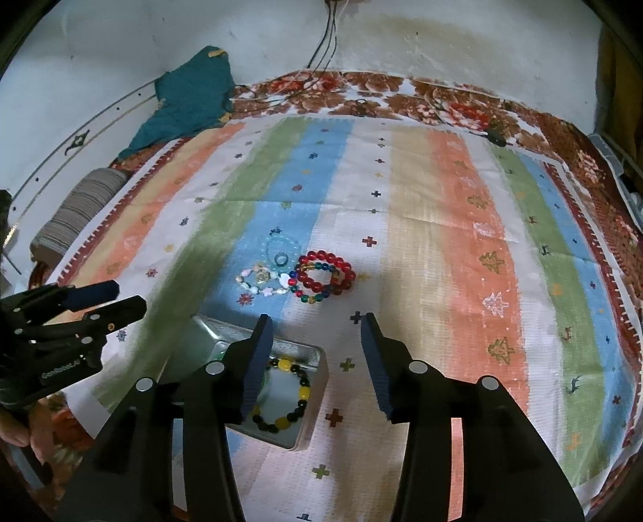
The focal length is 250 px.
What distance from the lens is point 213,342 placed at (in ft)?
0.835

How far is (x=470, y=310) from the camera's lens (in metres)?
0.265

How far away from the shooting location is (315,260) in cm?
33.2

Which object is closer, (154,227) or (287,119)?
(154,227)

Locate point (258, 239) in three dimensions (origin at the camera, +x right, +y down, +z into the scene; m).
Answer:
(-0.094, -0.034, 0.363)

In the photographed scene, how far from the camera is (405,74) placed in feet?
2.276

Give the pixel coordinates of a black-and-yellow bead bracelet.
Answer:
(303, 396)

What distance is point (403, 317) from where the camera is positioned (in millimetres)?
269

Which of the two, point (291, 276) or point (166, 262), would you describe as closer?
point (291, 276)

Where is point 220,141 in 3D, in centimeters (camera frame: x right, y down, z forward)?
(-28.6, -34.6, 60.6)

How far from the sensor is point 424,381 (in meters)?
0.068

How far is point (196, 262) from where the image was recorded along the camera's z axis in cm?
34.5

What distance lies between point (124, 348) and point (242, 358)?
0.318 m

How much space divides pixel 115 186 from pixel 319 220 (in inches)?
26.21

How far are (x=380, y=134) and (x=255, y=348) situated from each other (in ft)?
1.966

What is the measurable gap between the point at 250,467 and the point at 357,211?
1.200 ft

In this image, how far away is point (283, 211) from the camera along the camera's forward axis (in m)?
0.396

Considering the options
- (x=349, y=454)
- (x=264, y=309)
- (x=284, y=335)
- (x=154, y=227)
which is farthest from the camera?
(x=154, y=227)
